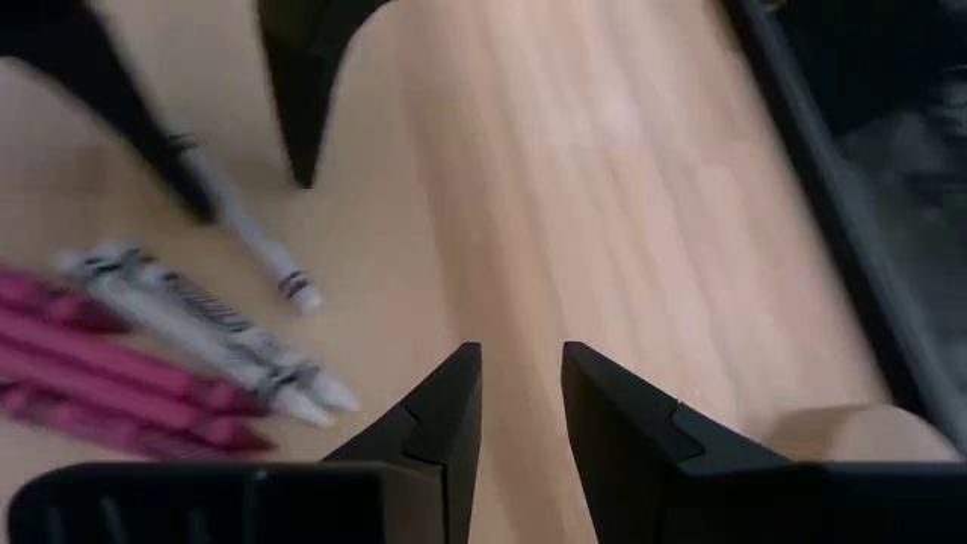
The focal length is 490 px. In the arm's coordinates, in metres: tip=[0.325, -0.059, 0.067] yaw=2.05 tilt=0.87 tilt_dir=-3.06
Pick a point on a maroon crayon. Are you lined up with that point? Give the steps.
Maroon crayon: at (35, 296)
Going straight down, the gripper lands at: (420, 407)
Offset right in the picture: about -0.115 m
Offset up in the picture: about 0.020 m
Picture right, in the arm's axes = (cos(yaw), sin(yaw)) = (cos(2.05), sin(2.05)) = (-0.461, 0.887)
Picture up, in the arm's axes = (-sin(yaw), cos(yaw)) = (-0.887, -0.461)
Move = offset right * picture right + offset up * picture up = -0.115 * (-0.461, 0.887) + 0.020 * (-0.887, -0.461) = (0.035, -0.111) m
New position = tip + move = (0.325, -0.059) + (0.035, -0.111) = (0.360, -0.170) m
Length of the move = sqrt(0.035^2 + (-0.111)^2) = 0.116 m
Lined up (within 0.02 m)? 0.116 >= 0.02, so no
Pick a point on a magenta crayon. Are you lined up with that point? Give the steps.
Magenta crayon: at (109, 360)
Going straight down, the gripper lands at: (420, 407)
Offset right in the picture: about -0.093 m
Offset up in the picture: about 0.005 m
Picture right, in the arm's axes = (cos(yaw), sin(yaw)) = (cos(2.05), sin(2.05)) = (-0.461, 0.887)
Picture up, in the arm's axes = (-sin(yaw), cos(yaw)) = (-0.887, -0.461)
Move = offset right * picture right + offset up * picture up = -0.093 * (-0.461, 0.887) + 0.005 * (-0.887, -0.461) = (0.038, -0.085) m
New position = tip + move = (0.325, -0.059) + (0.038, -0.085) = (0.363, -0.144) m
Length of the move = sqrt(0.038^2 + (-0.085)^2) = 0.093 m
Lined up (within 0.02 m)? 0.093 >= 0.02, so no
